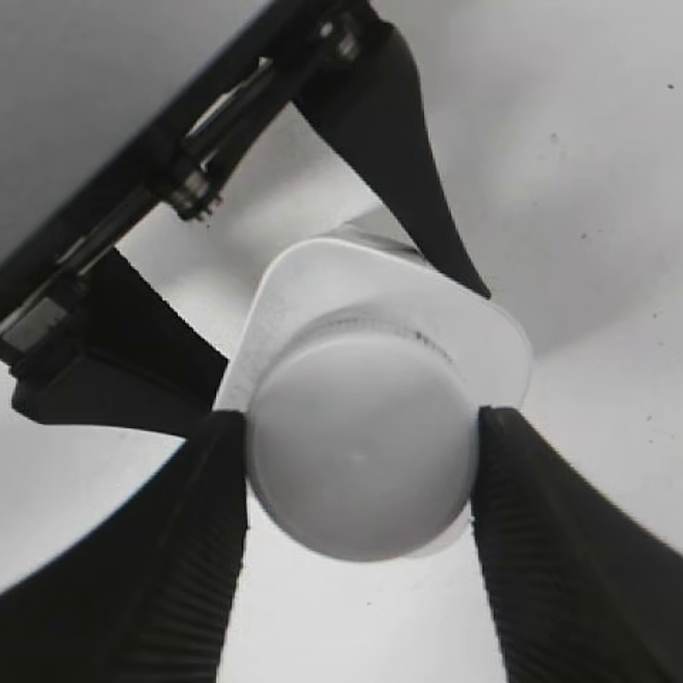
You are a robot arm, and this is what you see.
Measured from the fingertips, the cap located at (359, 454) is 0.7 cm away.
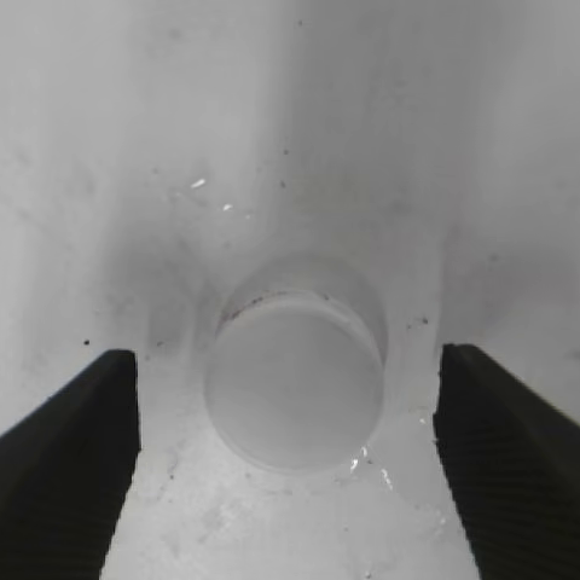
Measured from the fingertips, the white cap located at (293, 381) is 1.5 cm away.
